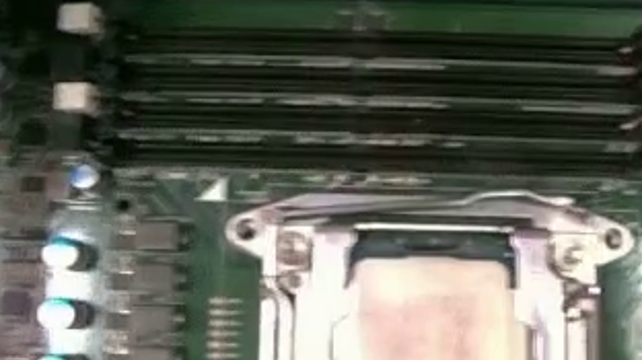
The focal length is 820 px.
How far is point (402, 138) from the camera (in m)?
0.212
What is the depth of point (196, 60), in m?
0.213
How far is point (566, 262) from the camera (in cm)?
20.4
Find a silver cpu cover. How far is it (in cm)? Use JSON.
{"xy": [435, 348], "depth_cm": 19.9}
